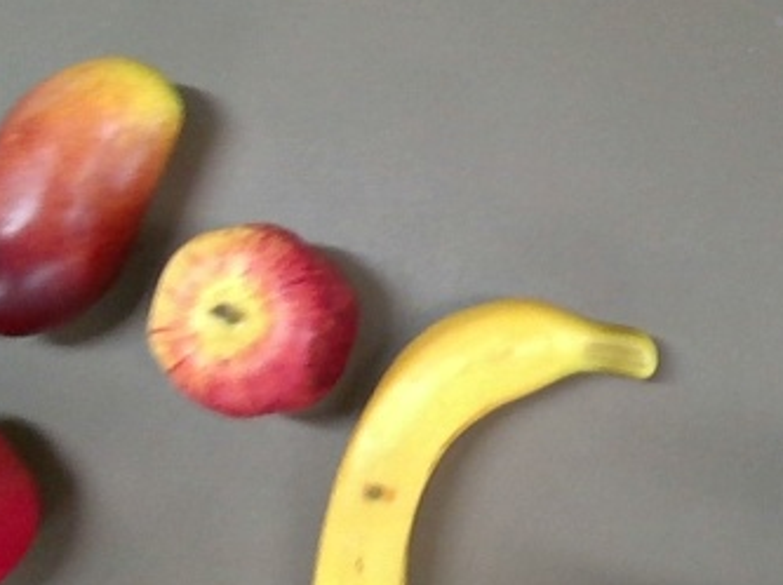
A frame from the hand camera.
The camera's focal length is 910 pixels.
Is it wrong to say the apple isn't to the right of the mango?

yes

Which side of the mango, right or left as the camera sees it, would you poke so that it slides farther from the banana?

right

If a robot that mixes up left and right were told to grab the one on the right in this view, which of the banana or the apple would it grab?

the apple

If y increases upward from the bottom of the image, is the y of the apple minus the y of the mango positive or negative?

negative

